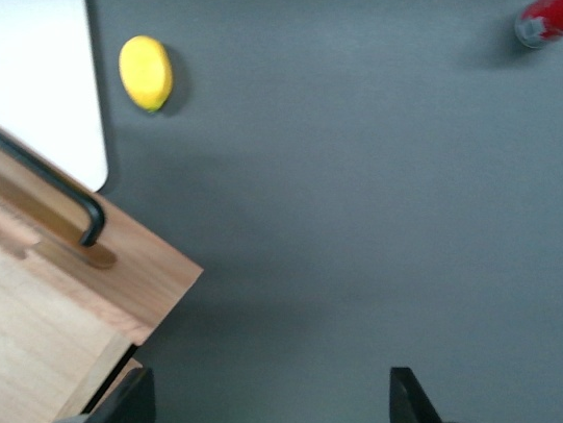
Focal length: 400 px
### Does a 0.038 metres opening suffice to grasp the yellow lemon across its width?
No

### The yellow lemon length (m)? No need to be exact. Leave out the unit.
0.08

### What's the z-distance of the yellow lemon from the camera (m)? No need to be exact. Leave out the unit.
0.47

